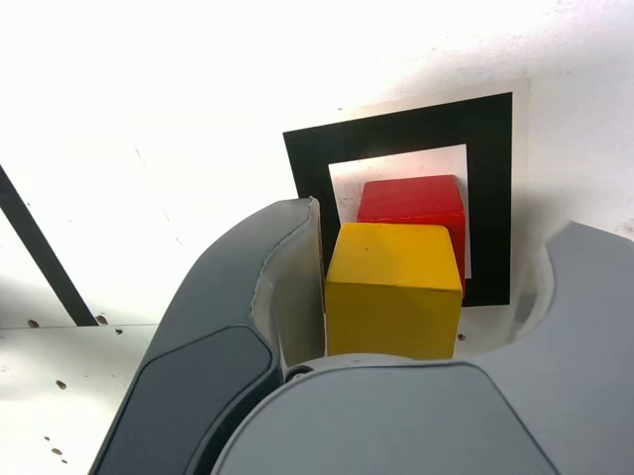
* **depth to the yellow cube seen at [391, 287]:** 11.8 centimetres
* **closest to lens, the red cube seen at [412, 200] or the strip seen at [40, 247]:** The red cube
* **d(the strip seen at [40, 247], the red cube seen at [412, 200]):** 23.6 centimetres
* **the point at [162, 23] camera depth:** 16.6 centimetres
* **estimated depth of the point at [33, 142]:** 21.0 centimetres
